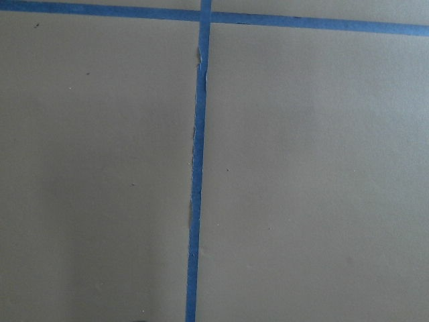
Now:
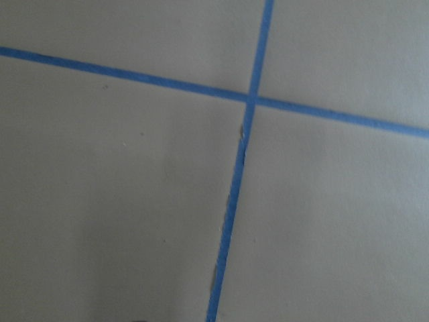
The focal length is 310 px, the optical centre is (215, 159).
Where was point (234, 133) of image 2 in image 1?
[191, 58]
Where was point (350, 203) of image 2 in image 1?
[325, 118]
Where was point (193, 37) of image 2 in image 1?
out of view
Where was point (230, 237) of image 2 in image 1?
[201, 171]
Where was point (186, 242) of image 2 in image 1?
[157, 182]
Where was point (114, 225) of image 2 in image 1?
[78, 175]
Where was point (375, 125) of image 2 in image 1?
[346, 27]
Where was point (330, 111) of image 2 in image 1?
[295, 18]
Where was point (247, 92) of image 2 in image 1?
[198, 8]
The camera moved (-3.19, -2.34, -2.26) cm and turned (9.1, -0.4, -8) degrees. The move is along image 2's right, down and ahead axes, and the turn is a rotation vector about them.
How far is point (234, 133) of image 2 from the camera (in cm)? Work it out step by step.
Match in image 1: (191, 58)
Lens distortion: small
Corrected for the turn = (191, 58) rotated by (-9.1, 0.4, 8) degrees = (204, 108)
Parallax in x = 204 - 234 = -30 px
Pixels from centre = 204 - 215 = -11 px
Depth = (focal length × move right - pixels from centre × move ahead) / parallax = (310 × (-3.19) - (-11) × (-2.26)) / (-30) = (-988.9 - 24.86) / (-30) = -1013.76 / (-30) = 33.8 cm
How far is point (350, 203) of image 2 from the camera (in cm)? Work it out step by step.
Match in image 1: (325, 118)
Lens distortion: small
Corrected for the turn = (325, 118) rotated by (-9.1, 0.4, 8) degrees = (328, 183)
Parallax in x = 328 - 350 = -22 px
Pixels from centre = 328 - 215 = 113 px
Depth = (focal length × move right - pixels from centre × move ahead) / parallax = (310 × (-3.19) - 113 × (-2.26)) / (-22) = (-988.9 - (-255.38)) / (-22) = -733.52 / (-22) = 33.3 cm
